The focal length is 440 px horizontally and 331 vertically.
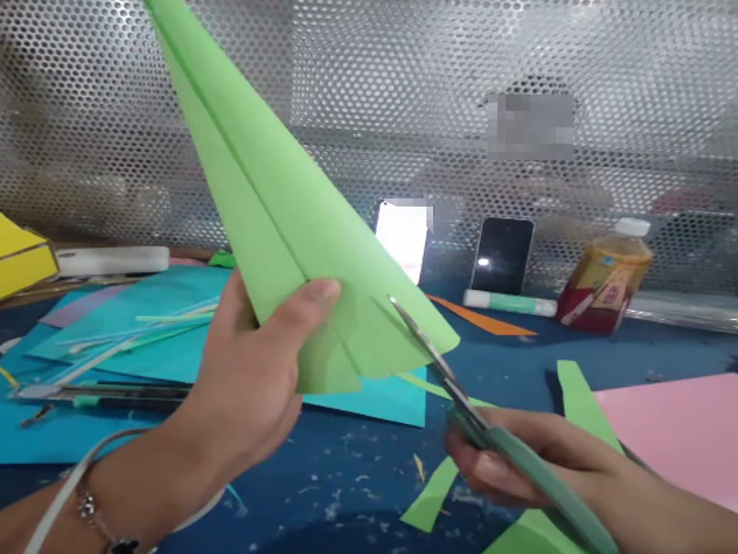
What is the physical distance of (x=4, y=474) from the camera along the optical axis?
0.299 m

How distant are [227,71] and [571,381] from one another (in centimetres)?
45.4

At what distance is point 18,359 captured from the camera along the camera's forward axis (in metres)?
0.406

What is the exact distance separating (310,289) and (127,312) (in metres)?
0.366

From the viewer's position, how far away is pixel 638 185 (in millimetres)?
608

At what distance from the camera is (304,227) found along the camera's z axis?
22.2 cm

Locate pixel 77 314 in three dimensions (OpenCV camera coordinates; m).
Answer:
(-0.324, 0.054, 0.473)

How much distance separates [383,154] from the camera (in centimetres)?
57.9

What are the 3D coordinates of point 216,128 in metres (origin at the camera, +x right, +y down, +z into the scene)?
(-0.078, -0.102, 0.215)

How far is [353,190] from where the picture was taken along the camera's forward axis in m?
0.608

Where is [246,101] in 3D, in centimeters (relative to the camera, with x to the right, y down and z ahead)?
(-6.6, -12.5, 22.5)

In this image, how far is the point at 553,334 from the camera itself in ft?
1.847

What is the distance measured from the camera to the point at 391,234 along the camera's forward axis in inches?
25.00

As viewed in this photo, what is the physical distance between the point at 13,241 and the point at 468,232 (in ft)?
1.845

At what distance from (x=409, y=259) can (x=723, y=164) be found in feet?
1.441

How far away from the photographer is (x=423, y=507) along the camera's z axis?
1.029ft

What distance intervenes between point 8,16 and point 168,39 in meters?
0.486

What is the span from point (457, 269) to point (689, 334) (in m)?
0.305
